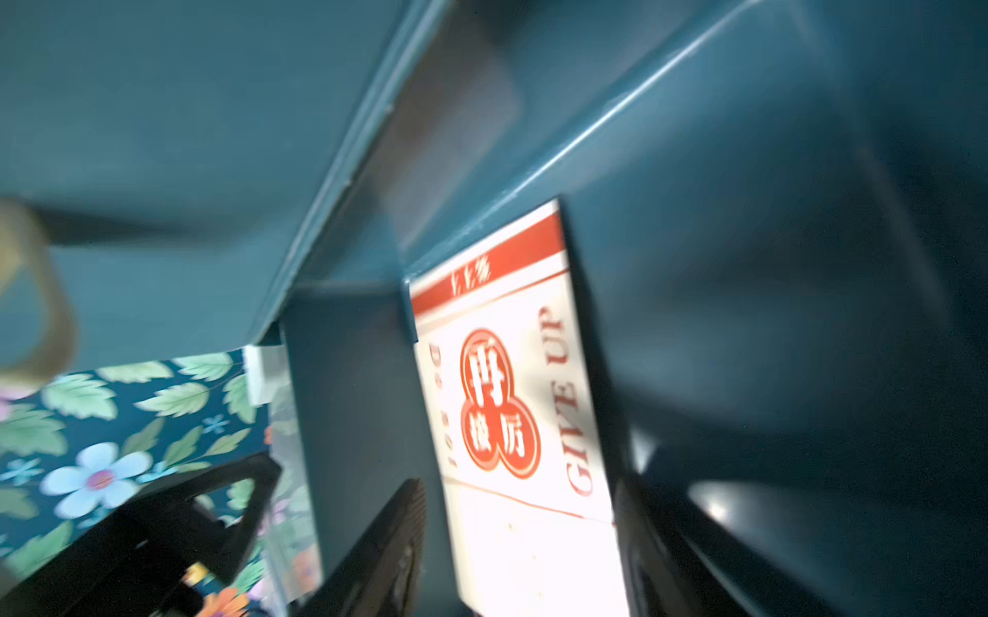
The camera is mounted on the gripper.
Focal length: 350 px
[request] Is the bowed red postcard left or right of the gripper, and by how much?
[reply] left 0.3 cm
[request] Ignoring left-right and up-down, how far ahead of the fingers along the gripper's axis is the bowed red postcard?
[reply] around 4.5 cm
